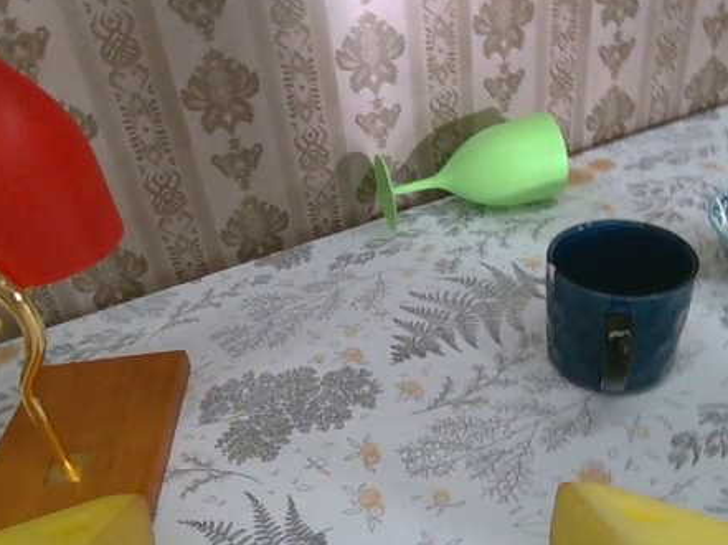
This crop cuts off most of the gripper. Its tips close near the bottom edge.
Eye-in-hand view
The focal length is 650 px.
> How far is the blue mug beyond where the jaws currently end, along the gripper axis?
33.2 centimeters
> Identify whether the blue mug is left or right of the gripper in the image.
Right
